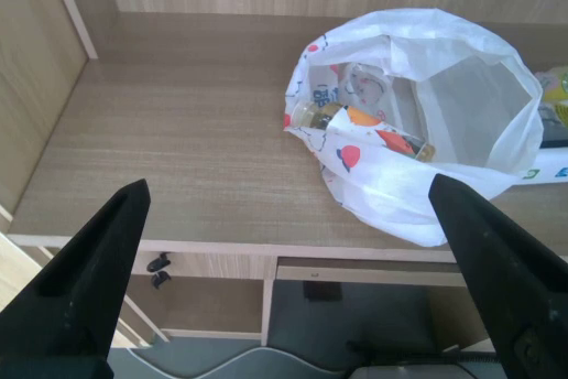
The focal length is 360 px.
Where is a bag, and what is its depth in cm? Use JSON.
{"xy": [421, 121], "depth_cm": 50.4}
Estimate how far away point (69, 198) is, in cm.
43.9
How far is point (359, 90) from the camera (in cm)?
54.8
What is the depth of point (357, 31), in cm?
48.8
